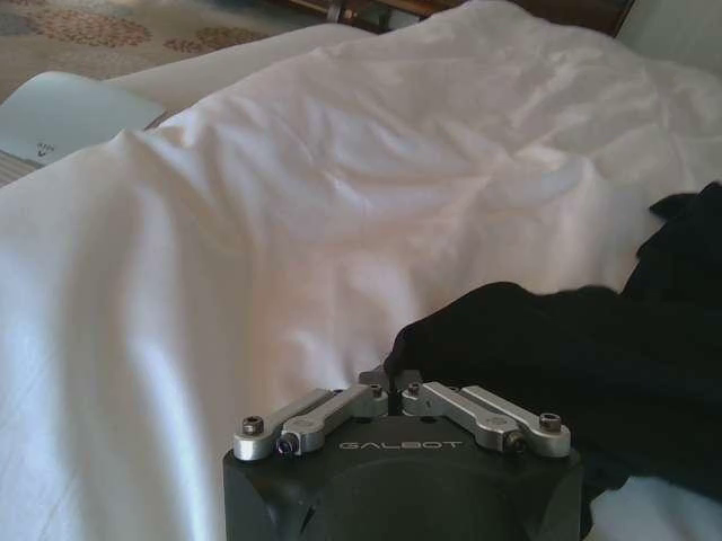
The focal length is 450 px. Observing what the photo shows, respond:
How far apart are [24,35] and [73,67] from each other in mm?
375

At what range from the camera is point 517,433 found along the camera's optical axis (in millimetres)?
135

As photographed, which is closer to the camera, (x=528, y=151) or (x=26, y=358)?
(x=26, y=358)

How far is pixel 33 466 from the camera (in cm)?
15.2

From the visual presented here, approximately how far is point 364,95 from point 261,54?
786 mm

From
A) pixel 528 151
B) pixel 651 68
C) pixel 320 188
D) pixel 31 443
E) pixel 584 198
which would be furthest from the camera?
pixel 651 68

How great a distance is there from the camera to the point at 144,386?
0.592 feet

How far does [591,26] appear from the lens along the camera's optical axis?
8.121ft

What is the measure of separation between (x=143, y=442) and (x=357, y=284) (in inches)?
5.49

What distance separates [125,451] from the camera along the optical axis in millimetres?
165

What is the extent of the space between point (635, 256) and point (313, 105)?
0.28 metres

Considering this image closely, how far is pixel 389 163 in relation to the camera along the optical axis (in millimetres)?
386

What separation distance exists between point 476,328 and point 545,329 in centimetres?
4.0

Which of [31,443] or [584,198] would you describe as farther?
[584,198]

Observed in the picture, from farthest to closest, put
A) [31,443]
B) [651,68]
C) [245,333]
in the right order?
[651,68], [245,333], [31,443]

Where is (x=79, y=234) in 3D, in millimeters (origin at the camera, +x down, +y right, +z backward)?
(-20, -135, -210)

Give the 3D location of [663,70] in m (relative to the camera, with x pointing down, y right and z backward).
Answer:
(-0.510, 0.747, -1.093)

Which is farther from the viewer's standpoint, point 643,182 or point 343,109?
point 643,182

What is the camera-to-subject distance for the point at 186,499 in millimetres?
163

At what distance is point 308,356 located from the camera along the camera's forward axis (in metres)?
0.22

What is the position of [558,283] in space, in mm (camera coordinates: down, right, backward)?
(5, 131, -295)

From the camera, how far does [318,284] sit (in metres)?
0.27

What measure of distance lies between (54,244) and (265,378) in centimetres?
11.4
